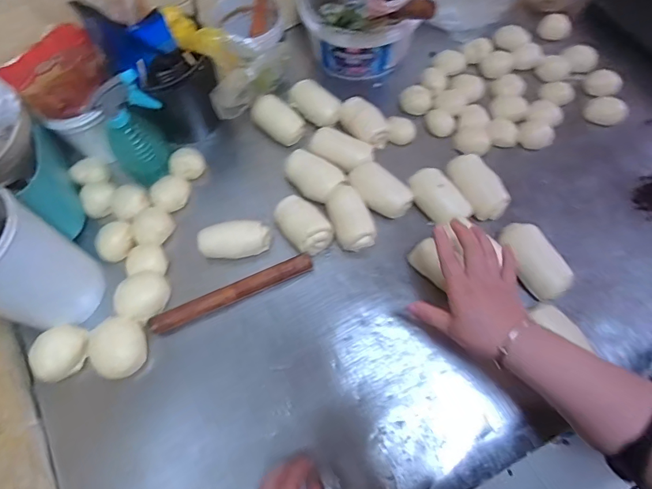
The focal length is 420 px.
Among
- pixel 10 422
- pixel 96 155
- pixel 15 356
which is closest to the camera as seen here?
pixel 10 422

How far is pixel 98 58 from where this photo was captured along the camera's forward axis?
583mm

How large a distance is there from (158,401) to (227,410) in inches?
3.59

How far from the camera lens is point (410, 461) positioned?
0.519 metres

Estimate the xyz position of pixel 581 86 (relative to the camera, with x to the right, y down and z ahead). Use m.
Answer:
(0.431, -0.268, 0.750)

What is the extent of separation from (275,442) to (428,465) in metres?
0.188

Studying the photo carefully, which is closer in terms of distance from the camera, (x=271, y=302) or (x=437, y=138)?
(x=271, y=302)

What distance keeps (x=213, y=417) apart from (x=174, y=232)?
28.5 centimetres

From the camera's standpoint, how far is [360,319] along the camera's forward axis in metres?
0.583

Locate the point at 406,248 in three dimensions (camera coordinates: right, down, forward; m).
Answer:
(0.115, 0.006, 0.627)

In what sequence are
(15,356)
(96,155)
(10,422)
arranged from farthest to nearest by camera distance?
(96,155), (15,356), (10,422)

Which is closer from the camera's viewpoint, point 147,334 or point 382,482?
point 382,482

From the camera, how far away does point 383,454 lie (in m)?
0.523

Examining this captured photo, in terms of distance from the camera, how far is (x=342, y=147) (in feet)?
2.202

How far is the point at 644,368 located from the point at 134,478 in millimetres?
654

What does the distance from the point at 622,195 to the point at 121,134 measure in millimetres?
752

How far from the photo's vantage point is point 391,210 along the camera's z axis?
2.098 feet

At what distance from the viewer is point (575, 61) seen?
0.744 meters

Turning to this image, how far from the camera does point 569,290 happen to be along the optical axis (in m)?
0.584

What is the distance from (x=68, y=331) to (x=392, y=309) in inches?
17.50

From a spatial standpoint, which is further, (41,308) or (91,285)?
(91,285)

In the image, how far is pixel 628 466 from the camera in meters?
0.383

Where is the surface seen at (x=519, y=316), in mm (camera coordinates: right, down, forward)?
(202, 77, 462)
